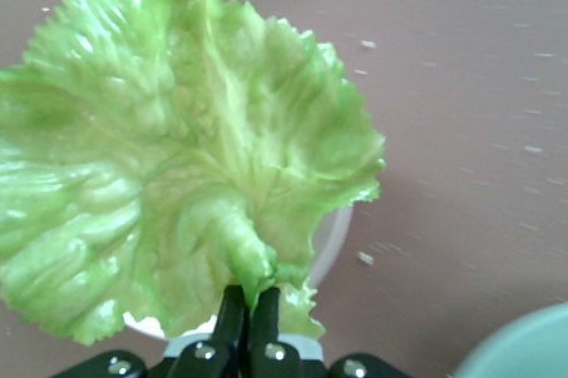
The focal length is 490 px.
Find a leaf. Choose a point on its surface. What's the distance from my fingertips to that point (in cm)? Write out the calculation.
Where the fingertips would meet: at (254, 317), depth ≈ 16.4 cm
Leaf: at (164, 177), depth ≈ 18.0 cm
Forward = object depth - fingertip depth = 18.0 - 16.4 = 1.6 cm
Right of the fingertips ≈ -3.4 cm
Down from the fingertips ≈ -4.6 cm
Total distance = √(forward² + right² + down²) = √(1.6² + (-3.4)² + (-4.6)²) = 5.9 cm
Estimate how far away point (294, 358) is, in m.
0.115
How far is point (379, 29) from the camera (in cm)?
29.9
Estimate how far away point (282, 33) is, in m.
0.178
